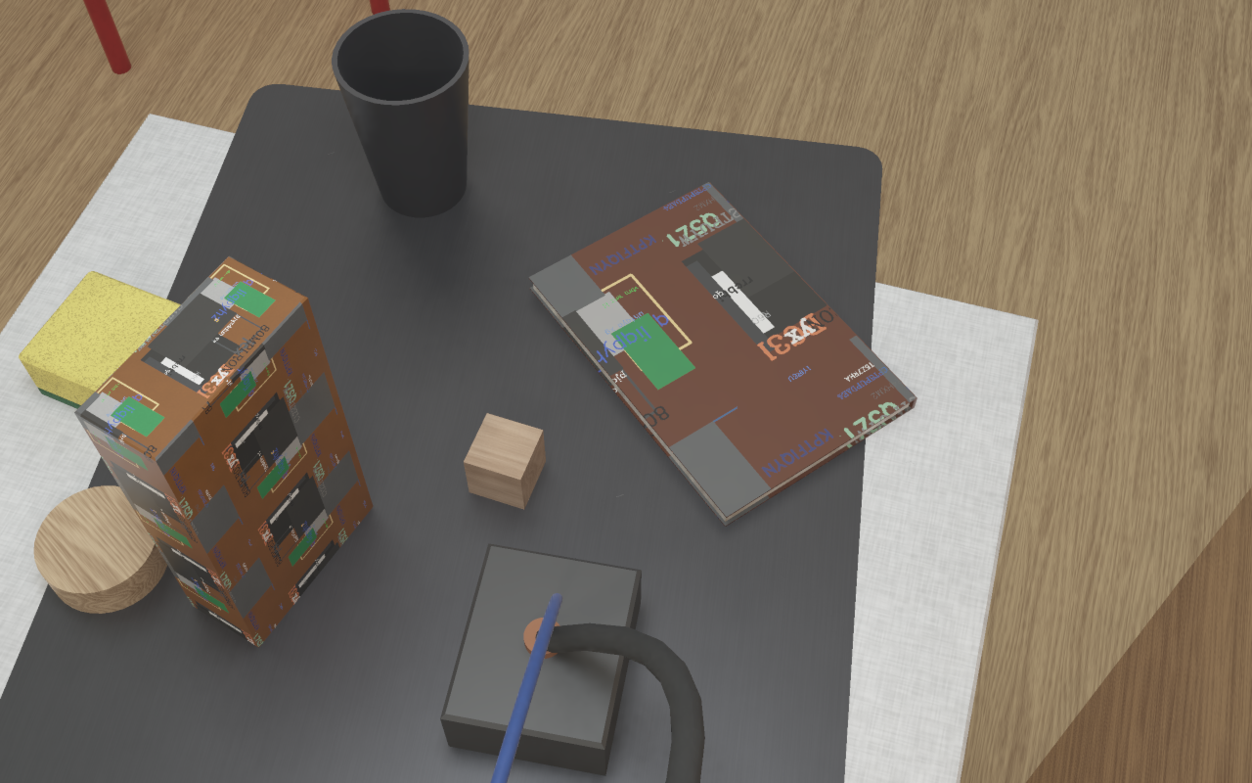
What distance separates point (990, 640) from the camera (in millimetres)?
1504

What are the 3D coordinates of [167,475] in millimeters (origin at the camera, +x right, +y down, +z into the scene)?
(-174, 32, 526)

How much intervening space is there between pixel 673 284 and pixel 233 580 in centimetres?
29.2

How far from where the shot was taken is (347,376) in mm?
747

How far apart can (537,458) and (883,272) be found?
1.16 m

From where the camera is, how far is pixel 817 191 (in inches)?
32.30

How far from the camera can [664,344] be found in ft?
2.45

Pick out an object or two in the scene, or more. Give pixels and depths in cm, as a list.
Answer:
- cup (413, 130): 73.8 cm
- cylinder (97, 552): 66.4 cm

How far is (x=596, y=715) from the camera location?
1.975 ft

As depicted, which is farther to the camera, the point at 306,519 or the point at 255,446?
the point at 306,519

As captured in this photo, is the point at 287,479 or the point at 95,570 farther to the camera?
the point at 95,570

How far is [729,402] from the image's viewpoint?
0.72 meters

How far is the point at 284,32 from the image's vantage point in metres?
2.03

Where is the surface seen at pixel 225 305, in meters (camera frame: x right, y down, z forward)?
(-0.160, -0.034, 0.554)

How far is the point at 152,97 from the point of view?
1.96 meters

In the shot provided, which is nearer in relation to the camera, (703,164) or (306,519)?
(306,519)

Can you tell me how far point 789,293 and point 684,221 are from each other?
77 mm

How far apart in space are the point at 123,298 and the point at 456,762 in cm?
30.6
